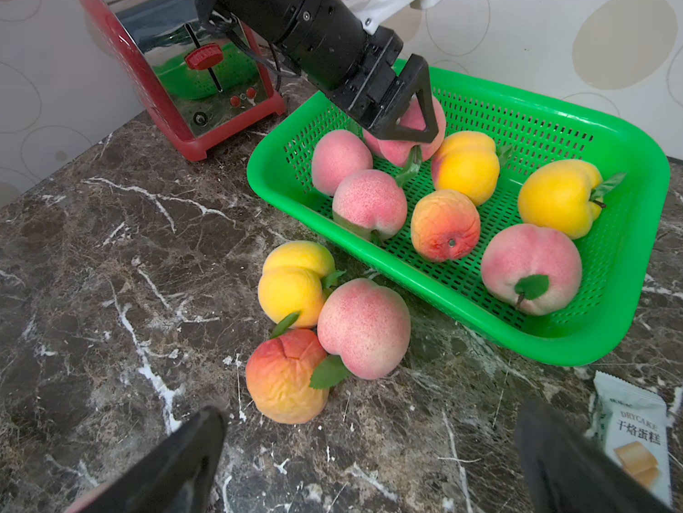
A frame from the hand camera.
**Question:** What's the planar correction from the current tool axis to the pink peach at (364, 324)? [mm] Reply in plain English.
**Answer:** The sideways and vertical offset from the gripper's axis to the pink peach at (364, 324) is 9 mm left and 78 mm down.

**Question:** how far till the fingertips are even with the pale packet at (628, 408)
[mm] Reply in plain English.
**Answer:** The gripper's remaining advance to be level with the pale packet at (628, 408) is 108 mm.

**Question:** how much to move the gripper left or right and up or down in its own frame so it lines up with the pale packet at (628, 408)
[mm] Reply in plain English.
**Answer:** To line the gripper up with the pale packet at (628, 408) in its own frame, it should move 208 mm right and 138 mm down.

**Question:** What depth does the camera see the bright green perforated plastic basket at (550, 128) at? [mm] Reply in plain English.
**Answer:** The depth of the bright green perforated plastic basket at (550, 128) is 345 mm.

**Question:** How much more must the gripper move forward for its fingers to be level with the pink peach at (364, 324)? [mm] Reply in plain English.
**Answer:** The axial distance from the jaws to the pink peach at (364, 324) is 132 mm.

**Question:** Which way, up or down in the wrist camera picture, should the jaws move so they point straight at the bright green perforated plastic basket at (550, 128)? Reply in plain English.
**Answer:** Per the wrist feed, pointing the jaws at the bright green perforated plastic basket at (550, 128) needs a move up.

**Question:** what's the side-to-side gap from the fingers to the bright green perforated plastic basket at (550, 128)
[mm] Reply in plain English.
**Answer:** The arm's lateral step to align the jaws with the bright green perforated plastic basket at (550, 128) is 195 mm right.

